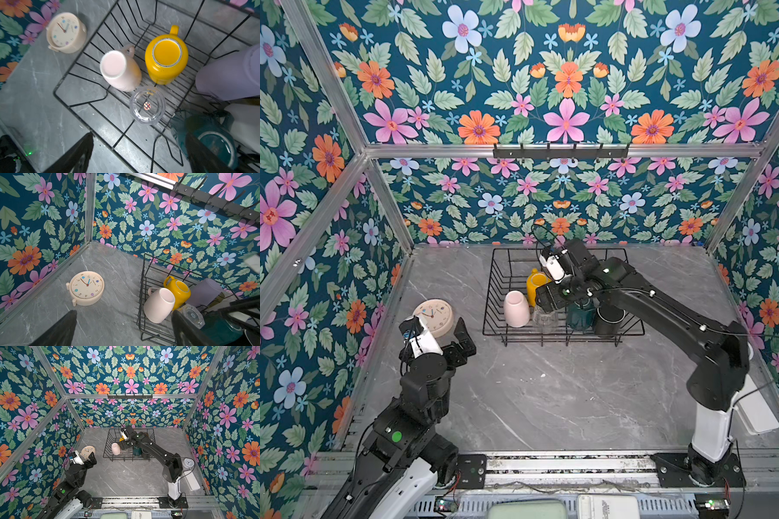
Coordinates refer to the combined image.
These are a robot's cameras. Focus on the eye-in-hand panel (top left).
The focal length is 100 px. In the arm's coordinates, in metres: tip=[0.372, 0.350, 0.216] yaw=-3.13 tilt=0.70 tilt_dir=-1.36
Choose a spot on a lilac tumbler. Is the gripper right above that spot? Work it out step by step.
Lilac tumbler: at (237, 73)
Spot straight below the gripper: (148, 114)
Error right in the picture ≈ 0.134 m
Error up in the picture ≈ 0.066 m
Picture right, in the arm's axes = (cos(yaw), sin(yaw)) = (cos(-3.13), sin(-3.13)) = (-1.000, -0.012)
Picture up, in the arm's axes = (-sin(yaw), cos(yaw)) = (0.012, -1.000)
Move = error right * picture right + error up * picture up = 0.134 * (-1.000, -0.012) + 0.066 * (0.012, -1.000) = (-0.133, -0.068) m
New position = tip + move = (0.372, 0.350) + (-0.133, -0.068) = (0.239, 0.282) m
Distance to move = sqrt((-0.133)^2 + (-0.068)^2) = 0.149 m
Lined up (within 0.02 m)? 0.149 >= 0.02, so no
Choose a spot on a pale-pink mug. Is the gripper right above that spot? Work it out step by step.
Pale-pink mug: at (119, 69)
Spot straight below the gripper: (148, 114)
Error right in the picture ≈ -0.043 m
Error up in the picture ≈ 0.087 m
Picture right, in the arm's axes = (cos(yaw), sin(yaw)) = (cos(-3.13), sin(-3.13)) = (-1.000, -0.012)
Picture up, in the arm's axes = (-sin(yaw), cos(yaw)) = (0.012, -1.000)
Move = error right * picture right + error up * picture up = -0.043 * (-1.000, -0.012) + 0.087 * (0.012, -1.000) = (0.044, -0.086) m
New position = tip + move = (0.372, 0.350) + (0.044, -0.086) = (0.416, 0.264) m
Distance to move = sqrt(0.044^2 + (-0.086)^2) = 0.097 m
Lined up (within 0.02 m)? 0.097 >= 0.02, so no
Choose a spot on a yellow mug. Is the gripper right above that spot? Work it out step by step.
Yellow mug: at (166, 55)
Spot straight below the gripper: (148, 114)
Error right in the picture ≈ 0.041 m
Error up in the picture ≈ 0.108 m
Picture right, in the arm's axes = (cos(yaw), sin(yaw)) = (cos(-3.13), sin(-3.13)) = (-1.000, -0.012)
Picture up, in the arm's axes = (-sin(yaw), cos(yaw)) = (0.012, -1.000)
Move = error right * picture right + error up * picture up = 0.041 * (-1.000, -0.012) + 0.108 * (0.012, -1.000) = (-0.040, -0.108) m
New position = tip + move = (0.372, 0.350) + (-0.040, -0.108) = (0.332, 0.242) m
Distance to move = sqrt((-0.040)^2 + (-0.108)^2) = 0.115 m
Lined up (within 0.02 m)? 0.115 >= 0.02, so no
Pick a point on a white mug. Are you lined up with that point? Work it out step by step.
White mug: at (252, 125)
Spot straight below the gripper: (148, 114)
Error right in the picture ≈ 0.173 m
Error up in the picture ≈ -0.005 m
Picture right, in the arm's axes = (cos(yaw), sin(yaw)) = (cos(-3.13), sin(-3.13)) = (-1.000, -0.012)
Picture up, in the arm's axes = (-sin(yaw), cos(yaw)) = (0.012, -1.000)
Move = error right * picture right + error up * picture up = 0.173 * (-1.000, -0.012) + (-0.005) * (0.012, -1.000) = (-0.173, 0.003) m
New position = tip + move = (0.372, 0.350) + (-0.173, 0.003) = (0.199, 0.353) m
Distance to move = sqrt((-0.173)^2 + 0.003^2) = 0.173 m
Lined up (within 0.02 m)? 0.173 >= 0.02, so no
